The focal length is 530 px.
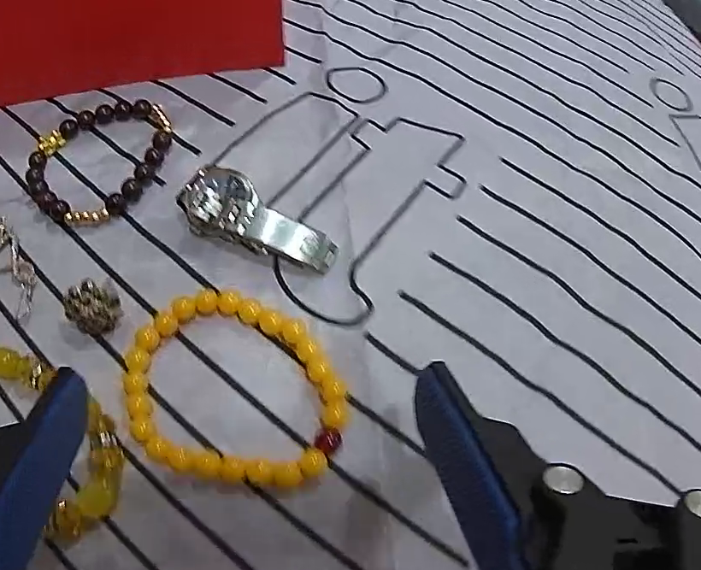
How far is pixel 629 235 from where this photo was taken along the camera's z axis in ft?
0.619

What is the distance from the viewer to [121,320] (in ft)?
0.516

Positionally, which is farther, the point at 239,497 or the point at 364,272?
the point at 364,272

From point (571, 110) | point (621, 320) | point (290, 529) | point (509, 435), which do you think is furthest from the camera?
point (571, 110)

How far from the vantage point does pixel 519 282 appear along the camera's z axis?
176 millimetres

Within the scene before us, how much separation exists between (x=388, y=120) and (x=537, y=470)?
6.18 inches

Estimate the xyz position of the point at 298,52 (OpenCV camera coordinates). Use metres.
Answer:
(-0.021, -0.106, 0.225)

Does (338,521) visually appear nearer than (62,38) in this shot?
Yes

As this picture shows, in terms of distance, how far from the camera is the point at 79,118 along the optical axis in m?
0.187

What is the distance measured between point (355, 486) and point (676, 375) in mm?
119

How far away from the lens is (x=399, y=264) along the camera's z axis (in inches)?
6.90

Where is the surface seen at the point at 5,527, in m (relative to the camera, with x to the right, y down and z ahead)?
(-0.050, 0.039, 0.062)

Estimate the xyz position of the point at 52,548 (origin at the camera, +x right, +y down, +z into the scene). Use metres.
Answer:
(-0.080, 0.078, 0.121)

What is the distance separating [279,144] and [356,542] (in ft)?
0.463

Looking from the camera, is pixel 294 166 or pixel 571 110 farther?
pixel 571 110

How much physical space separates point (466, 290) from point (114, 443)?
0.118m

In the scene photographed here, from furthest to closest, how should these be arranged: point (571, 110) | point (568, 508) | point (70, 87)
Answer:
1. point (571, 110)
2. point (70, 87)
3. point (568, 508)

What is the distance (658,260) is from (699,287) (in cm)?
2.3

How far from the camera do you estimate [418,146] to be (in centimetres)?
20.1

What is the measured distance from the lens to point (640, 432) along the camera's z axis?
15.2 centimetres

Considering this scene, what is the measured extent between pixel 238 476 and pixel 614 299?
0.139m

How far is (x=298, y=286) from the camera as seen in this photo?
0.555 ft

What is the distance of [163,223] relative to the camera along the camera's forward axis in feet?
0.575
